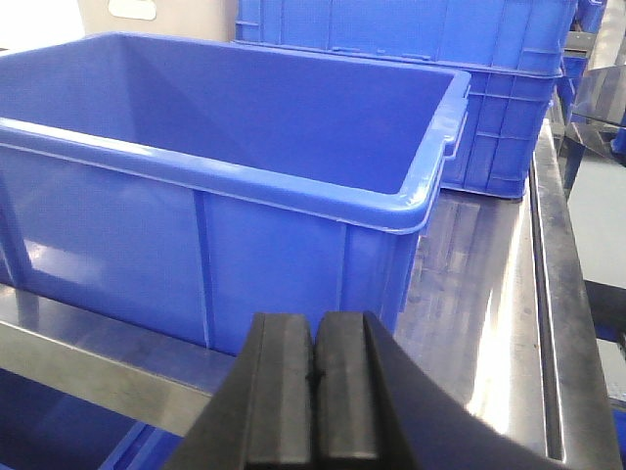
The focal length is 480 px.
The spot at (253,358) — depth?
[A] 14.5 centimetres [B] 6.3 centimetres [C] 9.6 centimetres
C
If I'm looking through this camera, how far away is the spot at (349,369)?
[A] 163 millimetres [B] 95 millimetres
B
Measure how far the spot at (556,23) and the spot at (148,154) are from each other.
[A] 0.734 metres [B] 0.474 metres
B
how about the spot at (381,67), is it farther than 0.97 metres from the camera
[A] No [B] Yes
A
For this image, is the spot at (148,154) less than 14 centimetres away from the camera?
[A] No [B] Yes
A
